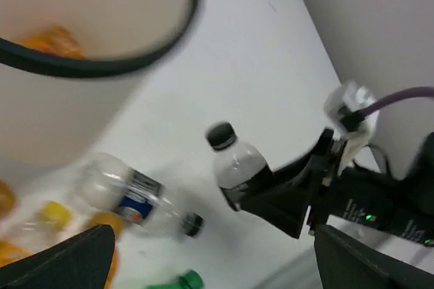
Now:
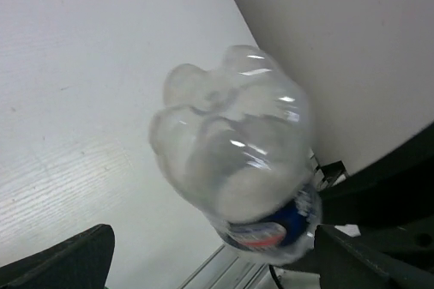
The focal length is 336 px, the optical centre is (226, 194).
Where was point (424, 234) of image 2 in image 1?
moved
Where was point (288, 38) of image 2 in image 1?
[376, 86]
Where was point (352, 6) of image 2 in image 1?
out of view
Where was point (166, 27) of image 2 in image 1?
[267, 74]
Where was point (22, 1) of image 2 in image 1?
hidden
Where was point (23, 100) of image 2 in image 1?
[157, 126]
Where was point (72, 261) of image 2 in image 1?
on the gripper
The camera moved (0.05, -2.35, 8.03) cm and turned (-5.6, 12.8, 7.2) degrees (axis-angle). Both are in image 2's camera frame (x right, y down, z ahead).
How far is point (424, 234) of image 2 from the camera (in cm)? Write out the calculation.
Match in image 1: it moved, so can't triangulate
Estimated depth ≈ 18.6 cm
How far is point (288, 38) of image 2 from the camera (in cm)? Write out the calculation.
Match in image 1: (376, 86)
Lens distortion: small
Without the rotation = (376, 86) rotated by (5.6, -12.8, -7.2) degrees = (281, 44)
Disparity in x = 281 - 288 = -7 px, too small to triangulate
Estimated depth ≈ 65.4 cm
